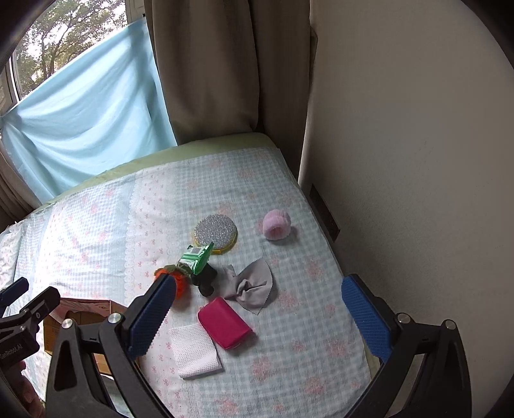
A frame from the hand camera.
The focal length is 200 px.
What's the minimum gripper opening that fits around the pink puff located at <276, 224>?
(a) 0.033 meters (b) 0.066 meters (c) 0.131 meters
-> b
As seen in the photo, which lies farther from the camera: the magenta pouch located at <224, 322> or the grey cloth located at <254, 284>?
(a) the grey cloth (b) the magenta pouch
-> a
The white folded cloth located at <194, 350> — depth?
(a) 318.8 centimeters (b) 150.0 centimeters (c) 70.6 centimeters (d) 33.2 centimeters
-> d
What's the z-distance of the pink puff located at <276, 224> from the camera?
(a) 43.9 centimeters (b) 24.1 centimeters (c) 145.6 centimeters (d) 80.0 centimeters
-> a
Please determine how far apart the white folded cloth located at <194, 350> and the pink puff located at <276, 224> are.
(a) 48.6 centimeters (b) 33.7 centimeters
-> b
